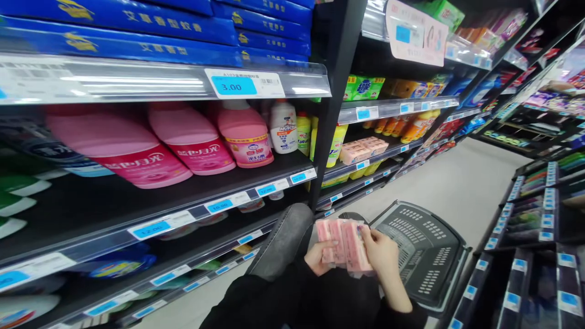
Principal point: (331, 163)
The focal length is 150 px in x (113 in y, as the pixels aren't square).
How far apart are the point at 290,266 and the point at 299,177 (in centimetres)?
26.6

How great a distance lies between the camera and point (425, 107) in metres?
0.53

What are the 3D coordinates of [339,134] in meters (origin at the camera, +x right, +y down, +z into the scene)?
(0.023, -0.112, 0.431)

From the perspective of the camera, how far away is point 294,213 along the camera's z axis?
0.50 meters

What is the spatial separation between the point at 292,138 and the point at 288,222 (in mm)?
349

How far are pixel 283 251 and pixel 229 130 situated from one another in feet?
1.35

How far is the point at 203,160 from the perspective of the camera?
32.9 cm

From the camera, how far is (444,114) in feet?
2.58

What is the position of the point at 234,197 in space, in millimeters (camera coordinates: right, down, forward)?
(-227, 106, 343)

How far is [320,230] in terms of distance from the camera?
352 mm

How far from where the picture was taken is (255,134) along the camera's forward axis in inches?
12.93

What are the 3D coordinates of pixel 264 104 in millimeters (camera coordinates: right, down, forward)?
(-173, -202, 378)

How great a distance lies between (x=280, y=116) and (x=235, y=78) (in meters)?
0.20

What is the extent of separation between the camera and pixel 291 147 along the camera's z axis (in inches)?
18.61

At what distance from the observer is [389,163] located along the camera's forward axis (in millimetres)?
1117

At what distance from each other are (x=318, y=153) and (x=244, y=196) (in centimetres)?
22.7

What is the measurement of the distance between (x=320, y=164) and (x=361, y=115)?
0.20 m

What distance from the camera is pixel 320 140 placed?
1.177 feet
